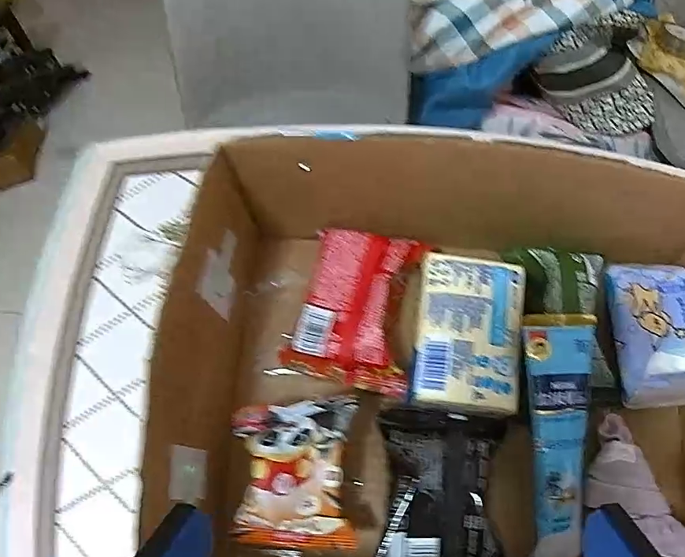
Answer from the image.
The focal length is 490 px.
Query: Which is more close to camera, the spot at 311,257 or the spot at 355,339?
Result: spot at 355,339
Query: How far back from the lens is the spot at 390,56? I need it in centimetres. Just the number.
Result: 70.7
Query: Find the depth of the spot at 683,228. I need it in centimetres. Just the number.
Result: 27.2
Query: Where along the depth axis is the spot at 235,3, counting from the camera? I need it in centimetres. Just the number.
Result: 65.9
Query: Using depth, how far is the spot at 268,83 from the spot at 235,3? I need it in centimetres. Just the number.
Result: 16.6
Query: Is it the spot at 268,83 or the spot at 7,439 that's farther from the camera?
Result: spot at 268,83
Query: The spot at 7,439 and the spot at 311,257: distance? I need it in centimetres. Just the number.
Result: 30.1
